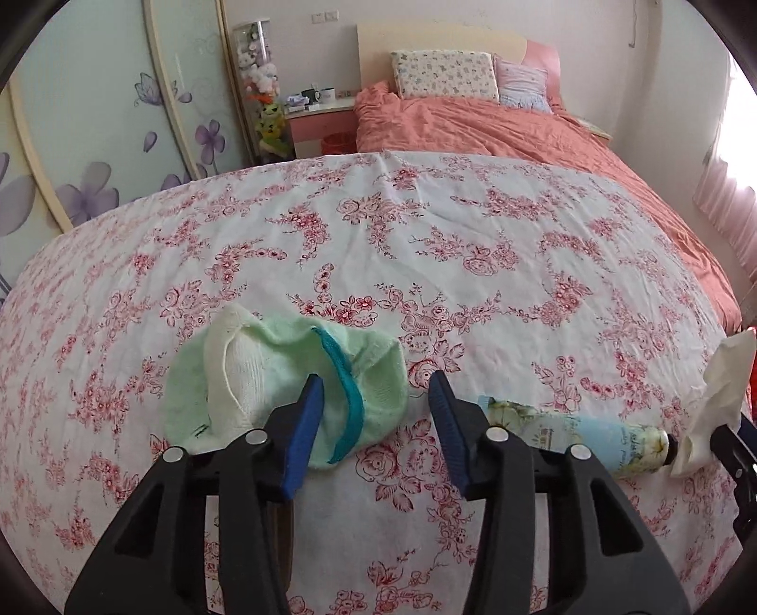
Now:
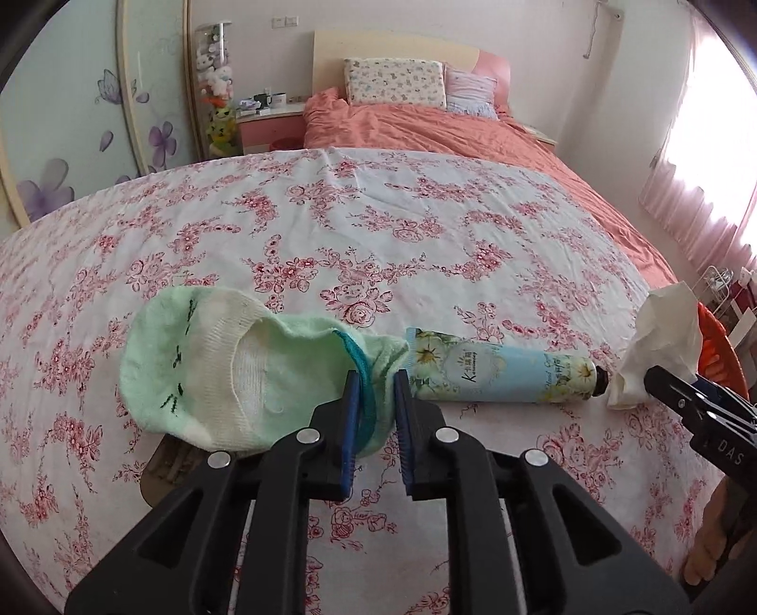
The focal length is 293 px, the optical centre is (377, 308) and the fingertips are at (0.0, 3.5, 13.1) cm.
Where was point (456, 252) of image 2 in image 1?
[534, 289]
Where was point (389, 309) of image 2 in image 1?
[460, 368]
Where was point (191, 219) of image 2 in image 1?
[231, 239]
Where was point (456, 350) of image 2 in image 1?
[532, 426]
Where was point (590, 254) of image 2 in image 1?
[666, 283]
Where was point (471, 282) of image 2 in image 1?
[551, 329]
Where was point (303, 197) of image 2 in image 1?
[358, 214]
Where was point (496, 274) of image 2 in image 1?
[576, 317]
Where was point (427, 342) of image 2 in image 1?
[501, 415]
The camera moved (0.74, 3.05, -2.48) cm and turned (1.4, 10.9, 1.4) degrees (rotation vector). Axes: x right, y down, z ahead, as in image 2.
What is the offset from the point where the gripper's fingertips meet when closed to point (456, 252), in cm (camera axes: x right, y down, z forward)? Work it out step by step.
Match in image 1: (534, 289)
Lens distortion: significant, but it mostly cancels in the depth
Without the rotation = (534, 289) rotated by (-1.4, -10.9, -1.4) degrees = (468, 294)
Disparity in y = 294 - 252 = 42 px
Pixels from centre = 294 - 308 = -14 px
Depth = (focal length * move down - pixels from centre * move ahead) / disparity = (293 * 3.05 - (-14) * (-2.48)) / 42 = (893.65 - 34.72) / 42 = 858.93 / 42 = 20.5 cm
Right of the camera: about 5.8 cm
Down from the camera: about -4.1 cm
Offset = (right, down, depth) - fingertips = (5.8, -4.1, 20.5) - (0.0, 3.5, 13.1) = (5.8, -7.6, 7.4) cm
Would the fingertips close on that exact spot? no
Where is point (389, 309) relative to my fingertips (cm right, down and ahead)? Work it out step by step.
Match in image 1: (460, 368)
Lens distortion: small
Without the rotation = (460, 368) rotated by (-1.4, -10.9, -1.4) degrees = (404, 372)
Disparity in y = 372 - 309 = 63 px
Pixels from centre = 372 - 308 = 64 px
Depth = (focal length * move down - pixels from centre * move ahead) / disparity = (293 * 3.05 - 64 * (-2.48)) / 63 = (893.65 - (-158.72)) / 63 = 1052.37 / 63 = 16.7 cm
Right of the camera = (x - centre x) * depth / focal length = (389 - 377) * 16.7 / 293 = 0.7 cm
Down from the camera = (y - centre y) * depth / focal length = (309 - 308) * 16.7 / 293 = 0.1 cm
Offset = (right, down, depth) - fingertips = (0.7, 0.1, 16.7) - (0.0, 3.5, 13.1) = (0.7, -3.4, 3.6) cm
Would the fingertips close on that exact spot? no
